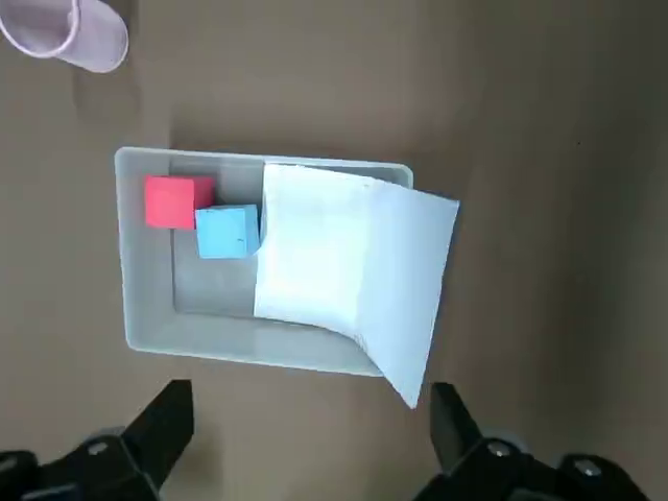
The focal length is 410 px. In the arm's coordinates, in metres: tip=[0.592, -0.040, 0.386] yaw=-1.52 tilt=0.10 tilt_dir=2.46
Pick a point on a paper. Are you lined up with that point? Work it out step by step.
Paper: at (353, 253)
Where the gripper would land: (354, 234)
Offset right in the picture ≈ -0.002 m
Offset up in the picture ≈ -0.024 m
Picture right, in the arm's axes = (cos(yaw), sin(yaw)) = (cos(-1.52), sin(-1.52)) = (0.051, -0.999)
Picture up, in the arm's axes = (-sin(yaw), cos(yaw)) = (0.999, 0.051)
Move = offset right × picture right + offset up × picture up = -0.002 × (0.051, -0.999) + (-0.024) × (0.999, 0.051) = (-0.024, 0.001) m
Goal = tip + move = (0.592, -0.040) + (-0.024, 0.001) = (0.568, -0.039) m
Distance to move = √((-0.024)² + 0.001²) = 0.024 m
Lined up (within 0.02 m)? 0.024 ≥ 0.02, so no
